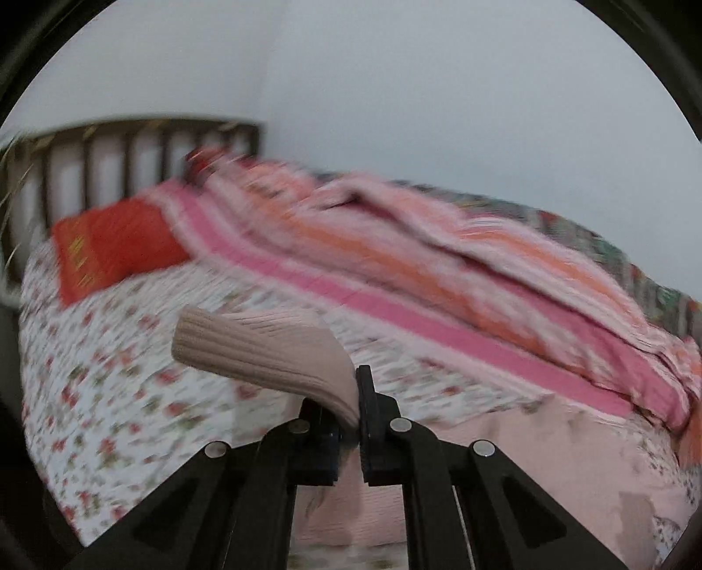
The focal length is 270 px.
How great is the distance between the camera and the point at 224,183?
514mm

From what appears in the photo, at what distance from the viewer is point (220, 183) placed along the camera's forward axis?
0.51m

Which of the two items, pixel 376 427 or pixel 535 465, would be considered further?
pixel 535 465

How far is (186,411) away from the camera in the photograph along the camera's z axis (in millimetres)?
211

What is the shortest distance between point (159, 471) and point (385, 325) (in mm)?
353

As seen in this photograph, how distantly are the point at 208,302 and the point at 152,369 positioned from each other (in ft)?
0.51

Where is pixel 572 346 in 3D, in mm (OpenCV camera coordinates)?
(387, 70, 338)

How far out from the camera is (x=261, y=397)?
0.833 ft

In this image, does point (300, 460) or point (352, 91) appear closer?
point (300, 460)

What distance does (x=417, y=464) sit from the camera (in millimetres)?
62

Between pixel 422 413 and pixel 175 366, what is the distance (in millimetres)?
284

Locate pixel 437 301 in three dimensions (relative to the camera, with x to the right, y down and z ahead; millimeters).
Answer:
(151, -6, 431)

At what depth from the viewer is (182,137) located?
1.967 ft

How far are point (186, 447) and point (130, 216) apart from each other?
524mm

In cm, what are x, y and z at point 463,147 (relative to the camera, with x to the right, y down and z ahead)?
(29.3, -39.6, 54.4)

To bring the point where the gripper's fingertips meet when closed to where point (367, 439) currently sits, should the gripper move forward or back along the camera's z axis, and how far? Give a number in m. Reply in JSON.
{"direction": "back", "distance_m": 0.053}

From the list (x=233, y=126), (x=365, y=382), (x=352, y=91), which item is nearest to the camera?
(x=365, y=382)

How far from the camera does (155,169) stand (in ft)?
1.91

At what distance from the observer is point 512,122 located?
1.474 ft

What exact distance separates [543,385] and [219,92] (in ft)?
3.96

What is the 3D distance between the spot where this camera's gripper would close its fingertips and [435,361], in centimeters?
27.6

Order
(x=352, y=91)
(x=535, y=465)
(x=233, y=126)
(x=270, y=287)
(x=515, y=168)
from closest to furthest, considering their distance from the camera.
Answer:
(x=535, y=465), (x=270, y=287), (x=515, y=168), (x=352, y=91), (x=233, y=126)

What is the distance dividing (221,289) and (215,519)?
0.42 m

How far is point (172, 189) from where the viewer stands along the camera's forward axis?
0.52m

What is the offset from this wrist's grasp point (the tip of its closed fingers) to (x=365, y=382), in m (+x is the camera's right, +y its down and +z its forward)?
(0.008, -0.003, -0.025)

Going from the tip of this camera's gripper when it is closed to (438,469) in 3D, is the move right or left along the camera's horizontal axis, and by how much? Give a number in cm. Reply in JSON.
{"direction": "right", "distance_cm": 2.5}
